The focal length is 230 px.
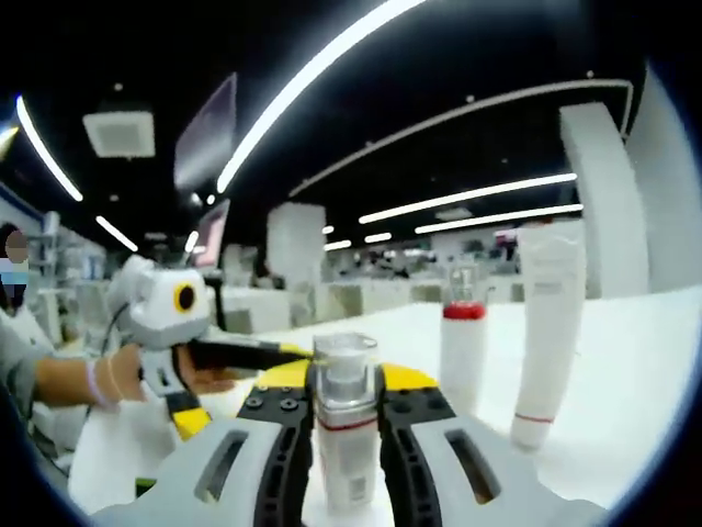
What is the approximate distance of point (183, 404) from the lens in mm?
101

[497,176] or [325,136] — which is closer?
[325,136]

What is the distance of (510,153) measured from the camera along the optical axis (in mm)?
2668

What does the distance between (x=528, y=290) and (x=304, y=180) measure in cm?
441.4

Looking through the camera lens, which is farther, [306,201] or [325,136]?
[306,201]

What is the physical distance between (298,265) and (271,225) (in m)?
1.049

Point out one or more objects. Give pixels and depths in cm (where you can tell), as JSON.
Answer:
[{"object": "tall white tube", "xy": [545, 329]}, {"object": "white bottle", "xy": [346, 440], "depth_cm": 8.4}, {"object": "red collar", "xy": [464, 312], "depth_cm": 16.5}]

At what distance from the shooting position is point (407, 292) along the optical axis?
278.1 cm

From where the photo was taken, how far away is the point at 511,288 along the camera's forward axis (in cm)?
175.5

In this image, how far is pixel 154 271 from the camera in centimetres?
15.1

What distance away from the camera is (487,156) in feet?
9.601

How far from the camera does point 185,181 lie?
810mm

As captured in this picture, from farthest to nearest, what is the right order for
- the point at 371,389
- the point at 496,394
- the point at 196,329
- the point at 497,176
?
the point at 497,176
the point at 496,394
the point at 196,329
the point at 371,389

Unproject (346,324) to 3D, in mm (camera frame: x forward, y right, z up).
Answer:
(730, -3, -194)

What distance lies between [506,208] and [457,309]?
5.140 m

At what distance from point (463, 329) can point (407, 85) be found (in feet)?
8.838

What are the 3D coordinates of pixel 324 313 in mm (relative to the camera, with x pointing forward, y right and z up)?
(3638, -363, -789)

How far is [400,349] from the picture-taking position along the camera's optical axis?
446 millimetres
